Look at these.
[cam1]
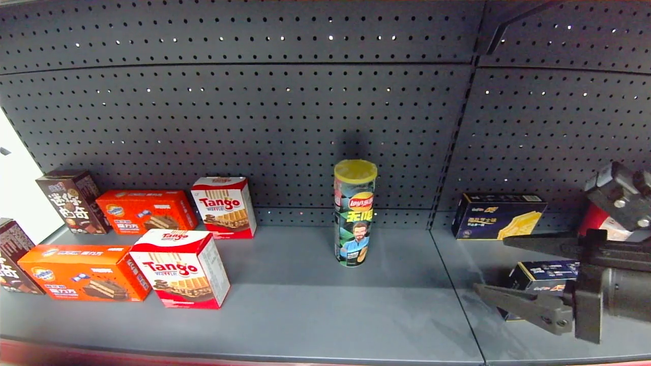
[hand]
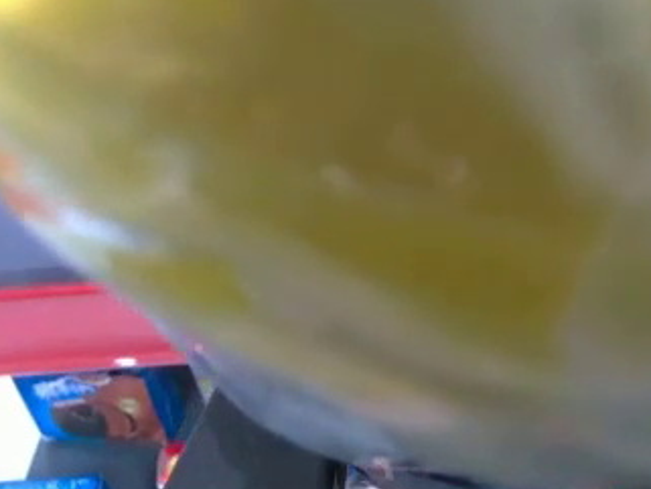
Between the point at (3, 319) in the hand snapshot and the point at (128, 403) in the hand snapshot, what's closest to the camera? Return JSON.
{"estimate": "point at (3, 319) in the hand snapshot"}

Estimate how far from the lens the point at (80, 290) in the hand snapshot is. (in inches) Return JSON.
{"estimate_in": 12.2}

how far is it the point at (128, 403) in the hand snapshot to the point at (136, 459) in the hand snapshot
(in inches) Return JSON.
{"estimate_in": 2.3}

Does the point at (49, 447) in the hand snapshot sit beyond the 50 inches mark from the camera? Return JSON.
{"estimate": false}

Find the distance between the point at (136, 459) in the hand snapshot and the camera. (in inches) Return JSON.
{"estimate_in": 24.9}

